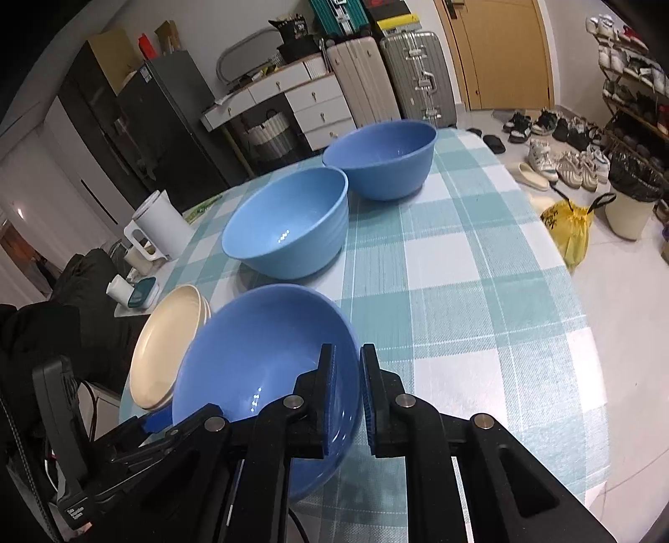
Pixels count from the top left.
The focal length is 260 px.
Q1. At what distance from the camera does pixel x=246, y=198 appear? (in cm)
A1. approx. 56.5 centimetres

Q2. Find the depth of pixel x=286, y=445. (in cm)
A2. approx. 6.0 centimetres

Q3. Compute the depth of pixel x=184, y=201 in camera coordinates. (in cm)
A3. approx. 189.5 centimetres

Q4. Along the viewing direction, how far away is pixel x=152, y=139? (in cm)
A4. approx. 133.5 centimetres

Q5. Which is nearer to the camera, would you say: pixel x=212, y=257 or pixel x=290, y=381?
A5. pixel x=290, y=381

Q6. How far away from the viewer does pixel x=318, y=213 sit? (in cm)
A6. approx. 34.8 centimetres

